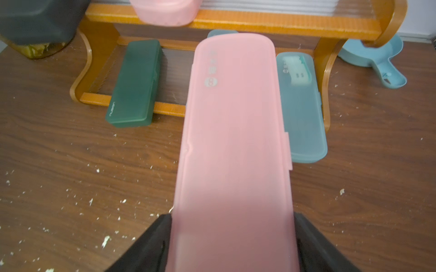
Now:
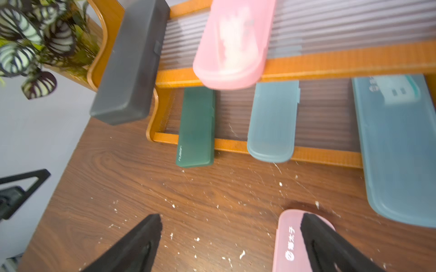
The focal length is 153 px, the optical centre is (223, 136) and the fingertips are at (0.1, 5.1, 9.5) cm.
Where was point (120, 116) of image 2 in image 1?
[30, 28]
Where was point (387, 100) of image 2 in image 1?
[292, 80]
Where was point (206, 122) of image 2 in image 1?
[146, 83]
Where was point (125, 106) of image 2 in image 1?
[38, 13]
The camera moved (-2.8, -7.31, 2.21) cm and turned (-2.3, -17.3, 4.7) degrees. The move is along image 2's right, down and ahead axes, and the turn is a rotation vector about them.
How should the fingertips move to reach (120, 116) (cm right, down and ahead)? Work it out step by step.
In image 1: (30, 28)
Lens distortion: small, but non-square pixels can throw off triangulation
Estimated depth ≈ 17.8 cm
Right of the camera ≈ -12.1 cm
Down from the camera ≈ -2.2 cm
Offset = (right, down, depth) − fingertips = (-12.1, -2.2, 17.8) − (0.1, 5.1, 9.5) = (-12.2, -7.3, 8.3) cm
Is that point where the fingertips would close? no
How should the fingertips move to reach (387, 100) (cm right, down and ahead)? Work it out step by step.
In image 1: (292, 80)
Lens distortion: small, but non-square pixels can throw off triangulation
Estimated depth ≈ 20.7 cm
Right of the camera ≈ 22.2 cm
Down from the camera ≈ -4.7 cm
Offset = (right, down, depth) − fingertips = (22.2, -4.7, 20.7) − (0.1, 5.1, 9.5) = (22.1, -9.8, 11.2) cm
Is that point where the fingertips would close? no
